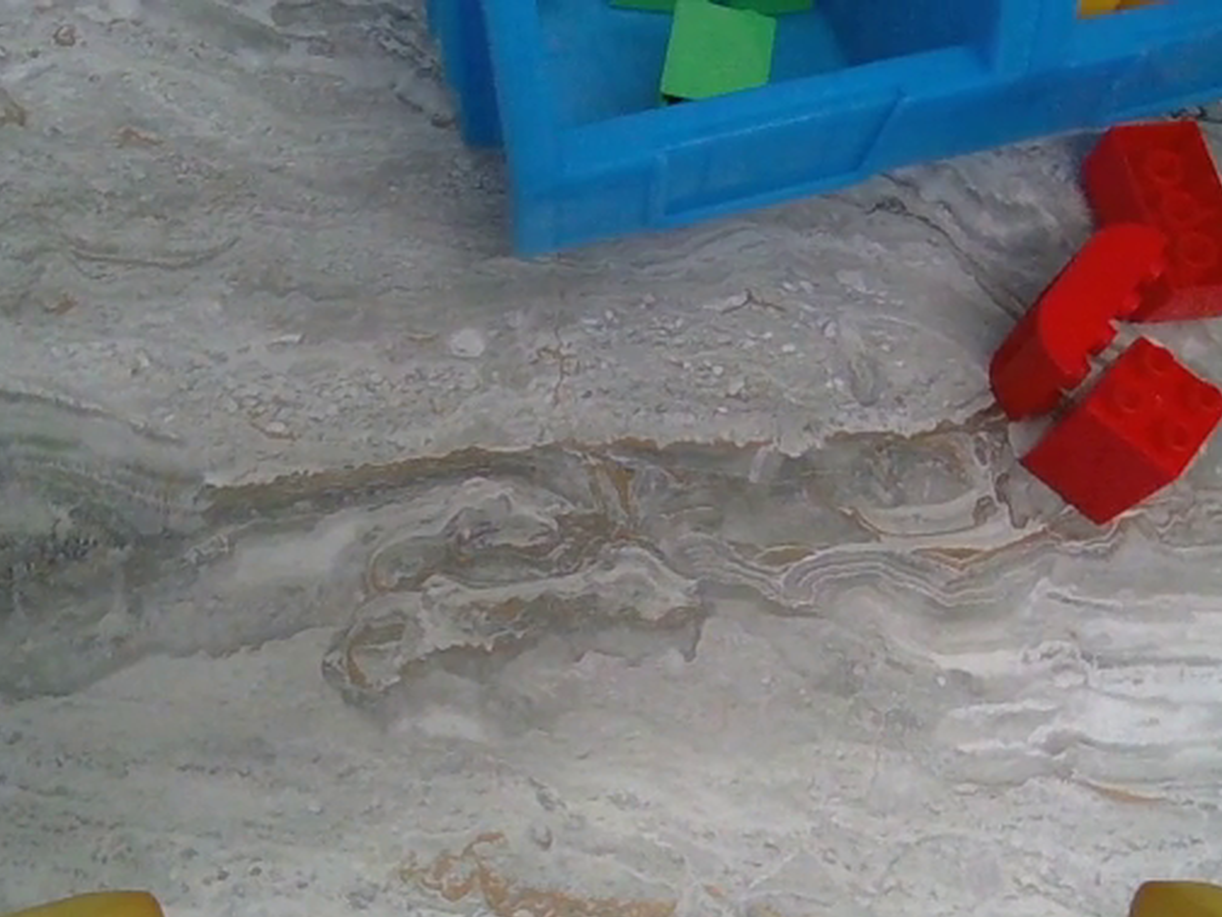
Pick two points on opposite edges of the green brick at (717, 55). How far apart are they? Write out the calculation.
True size ≈ 3.1 cm
Endpoints: (670, 47), (770, 66)
Apparent size = √((770 - 670)² + (66 - 47)²) = 102 px
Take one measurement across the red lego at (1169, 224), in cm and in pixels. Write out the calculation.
True size ≈ 6.7 cm
Endpoints: (1133, 126), (1204, 317)
Apparent size = √((1204 - 1133)² + (317 - 126)²) = 204 px
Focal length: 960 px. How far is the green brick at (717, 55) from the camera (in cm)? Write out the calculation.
Depth = focal length · true size / apparent size = 960 · 3.1 / 102 = 29.2 cm
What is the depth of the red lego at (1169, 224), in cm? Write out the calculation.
Depth = focal length · true size / apparent size = 960 · 6.7 / 204 = 31.5 cm
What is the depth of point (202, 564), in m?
0.262
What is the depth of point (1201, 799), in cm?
27.0
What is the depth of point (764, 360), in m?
0.297
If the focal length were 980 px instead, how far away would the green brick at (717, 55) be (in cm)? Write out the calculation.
Depth = focal length · true size / apparent size = 980 · 3.1 / 102 = 29.8 cm
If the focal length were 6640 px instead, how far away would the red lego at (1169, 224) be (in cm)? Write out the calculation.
Depth = focal length · true size / apparent size = 6640 · 6.7 / 204 = 218.1 cm
